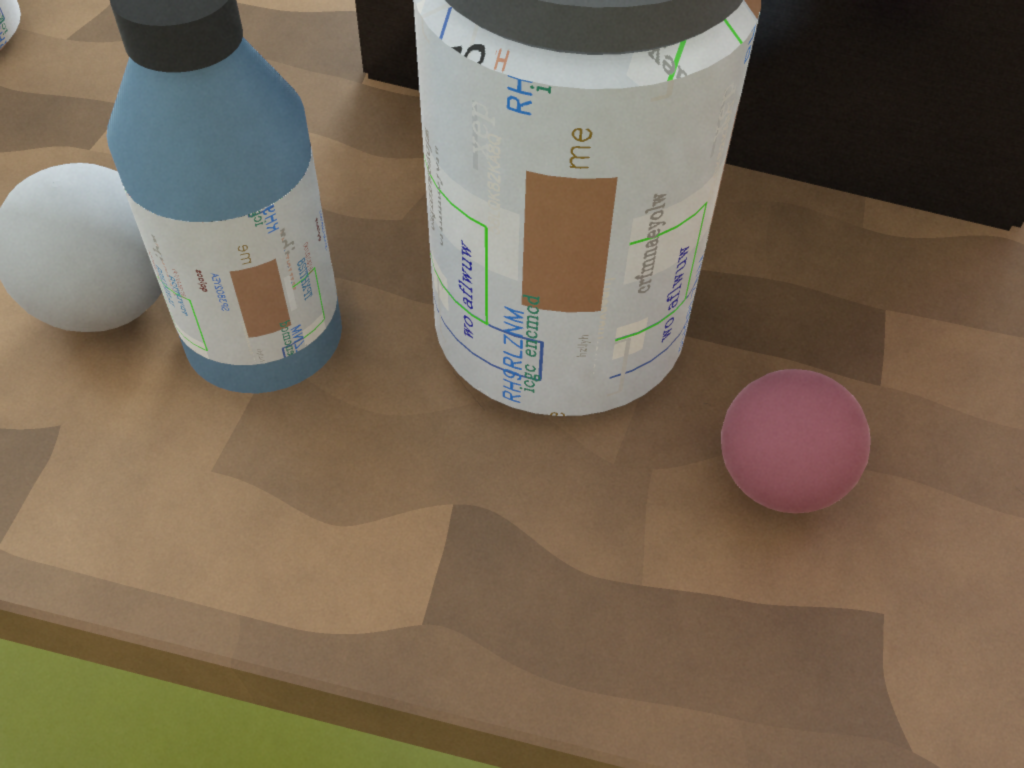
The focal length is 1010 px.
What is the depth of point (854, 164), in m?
0.391
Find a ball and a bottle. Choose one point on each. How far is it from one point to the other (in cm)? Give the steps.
Ball: pixel (795, 441), depth ~ 28.0 cm
Bottle: pixel (224, 195), depth ~ 26.9 cm
Gap across the image ~ 16.9 cm
Depth gap = 28.0 - 26.9 = 1.1 cm
Total distance = sqrt(gap across the image**2 + depth gap**2) = sqrt(16.9**2 + 1.1**2) = 16.9 cm
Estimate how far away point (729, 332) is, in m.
0.355
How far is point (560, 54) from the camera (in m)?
0.226
